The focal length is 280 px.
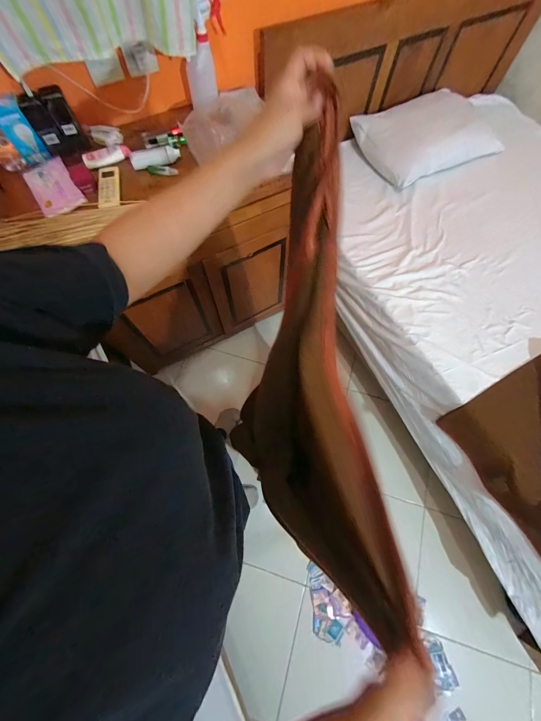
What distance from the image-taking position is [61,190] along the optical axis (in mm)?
740

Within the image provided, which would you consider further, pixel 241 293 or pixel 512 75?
pixel 512 75

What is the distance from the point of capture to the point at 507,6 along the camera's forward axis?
1038mm

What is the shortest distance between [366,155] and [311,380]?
3.474 feet

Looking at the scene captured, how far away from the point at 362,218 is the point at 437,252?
292 mm

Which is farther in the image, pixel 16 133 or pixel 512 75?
pixel 512 75

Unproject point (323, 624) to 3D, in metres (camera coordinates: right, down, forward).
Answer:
(0.190, 0.936, 1.005)

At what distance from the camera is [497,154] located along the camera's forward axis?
1.17 m

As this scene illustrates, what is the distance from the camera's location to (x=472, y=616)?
3.447 ft

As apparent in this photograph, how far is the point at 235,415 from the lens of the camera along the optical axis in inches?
50.00

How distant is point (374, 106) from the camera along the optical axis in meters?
1.10

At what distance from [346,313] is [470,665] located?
1308mm

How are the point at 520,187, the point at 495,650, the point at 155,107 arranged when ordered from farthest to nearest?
the point at 520,187, the point at 495,650, the point at 155,107

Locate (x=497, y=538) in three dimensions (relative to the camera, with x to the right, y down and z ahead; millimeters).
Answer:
(698, 548, 874)

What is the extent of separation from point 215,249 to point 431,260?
0.73 metres

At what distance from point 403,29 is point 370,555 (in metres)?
1.52

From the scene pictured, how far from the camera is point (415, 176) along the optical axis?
1070 mm

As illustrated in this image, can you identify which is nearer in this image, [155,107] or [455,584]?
[155,107]

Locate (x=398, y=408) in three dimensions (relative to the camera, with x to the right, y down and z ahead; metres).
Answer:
(0.476, 0.179, 1.055)

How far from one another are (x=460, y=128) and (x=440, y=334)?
91.9cm

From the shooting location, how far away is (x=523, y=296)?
0.93 m

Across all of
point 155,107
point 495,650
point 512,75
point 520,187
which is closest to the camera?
point 155,107

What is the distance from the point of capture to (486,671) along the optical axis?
0.97 m
